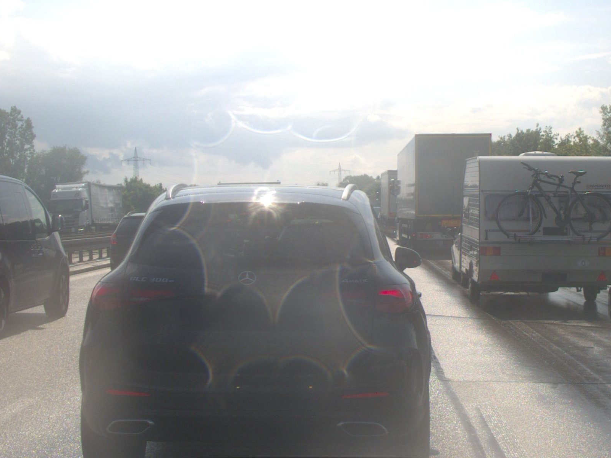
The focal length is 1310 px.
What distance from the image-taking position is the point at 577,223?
19.7 meters

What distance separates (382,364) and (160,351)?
107 centimetres

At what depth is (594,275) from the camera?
65.4ft

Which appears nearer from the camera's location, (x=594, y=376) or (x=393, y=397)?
(x=393, y=397)

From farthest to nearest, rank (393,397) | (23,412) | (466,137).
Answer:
(466,137)
(23,412)
(393,397)

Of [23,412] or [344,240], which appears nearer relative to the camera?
[344,240]

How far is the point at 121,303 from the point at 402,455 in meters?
1.54

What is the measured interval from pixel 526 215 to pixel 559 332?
1.84 meters

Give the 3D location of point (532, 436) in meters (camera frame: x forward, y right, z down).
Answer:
(8.91, 1.54, 1.40)

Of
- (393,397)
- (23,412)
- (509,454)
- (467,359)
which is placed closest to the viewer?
(393,397)

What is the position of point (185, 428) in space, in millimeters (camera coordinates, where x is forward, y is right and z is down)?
(6213, -572, 943)

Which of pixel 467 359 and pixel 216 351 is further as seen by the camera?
pixel 467 359

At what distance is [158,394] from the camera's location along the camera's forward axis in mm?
6303

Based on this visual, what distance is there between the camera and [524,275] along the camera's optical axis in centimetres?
1997

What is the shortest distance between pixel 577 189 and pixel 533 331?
227 cm

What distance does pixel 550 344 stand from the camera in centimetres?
1995

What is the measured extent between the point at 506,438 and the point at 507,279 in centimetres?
1136

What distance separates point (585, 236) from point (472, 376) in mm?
8491

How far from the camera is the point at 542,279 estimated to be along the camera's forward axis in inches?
788

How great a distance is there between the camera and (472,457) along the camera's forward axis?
313 inches

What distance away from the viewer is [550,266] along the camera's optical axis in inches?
786

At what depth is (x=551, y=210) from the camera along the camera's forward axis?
64.8 feet

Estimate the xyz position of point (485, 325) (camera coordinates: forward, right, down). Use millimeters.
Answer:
(17391, 2387, 1276)
